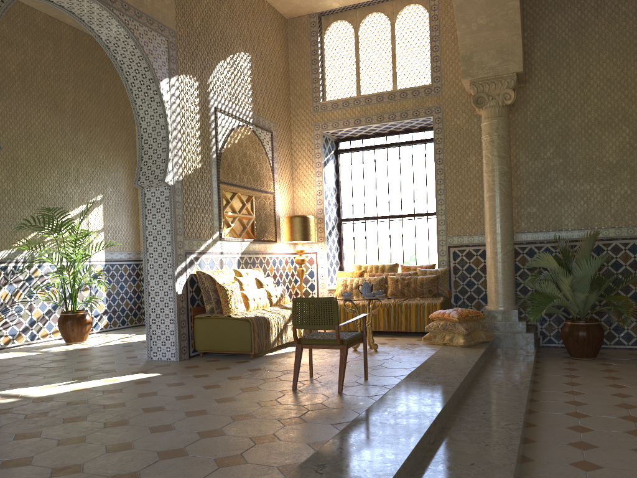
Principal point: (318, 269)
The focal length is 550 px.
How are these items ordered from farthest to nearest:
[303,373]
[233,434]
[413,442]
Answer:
1. [303,373]
2. [233,434]
3. [413,442]

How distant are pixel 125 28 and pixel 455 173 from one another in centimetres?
752

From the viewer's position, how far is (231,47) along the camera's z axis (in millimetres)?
11708

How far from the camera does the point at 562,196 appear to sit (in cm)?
1180

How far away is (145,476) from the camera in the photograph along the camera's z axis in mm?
4368

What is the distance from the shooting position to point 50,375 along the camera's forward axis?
8851 mm

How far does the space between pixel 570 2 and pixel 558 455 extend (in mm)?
10130

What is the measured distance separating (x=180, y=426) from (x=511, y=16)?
9723 mm

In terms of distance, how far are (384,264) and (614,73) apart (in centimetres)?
628

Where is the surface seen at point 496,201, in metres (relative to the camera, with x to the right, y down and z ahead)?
(3.69, -1.42, 11.45)

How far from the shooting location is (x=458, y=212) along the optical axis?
12.7 m

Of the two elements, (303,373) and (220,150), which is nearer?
(303,373)

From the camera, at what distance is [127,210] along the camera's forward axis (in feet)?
52.1

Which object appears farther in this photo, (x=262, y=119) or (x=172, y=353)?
(x=262, y=119)

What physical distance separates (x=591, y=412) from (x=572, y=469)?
2108 millimetres

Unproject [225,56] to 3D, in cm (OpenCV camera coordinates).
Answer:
(-194, -444, 1147)

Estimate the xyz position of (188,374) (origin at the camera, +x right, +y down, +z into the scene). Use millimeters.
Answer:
(-2002, 1615, 8462)

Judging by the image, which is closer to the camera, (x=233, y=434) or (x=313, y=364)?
(x=233, y=434)

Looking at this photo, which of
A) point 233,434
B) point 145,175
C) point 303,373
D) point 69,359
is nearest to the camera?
point 233,434

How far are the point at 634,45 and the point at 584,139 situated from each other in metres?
2.03

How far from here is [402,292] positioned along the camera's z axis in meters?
12.4

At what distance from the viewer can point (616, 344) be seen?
1147cm

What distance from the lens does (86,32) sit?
1459 cm
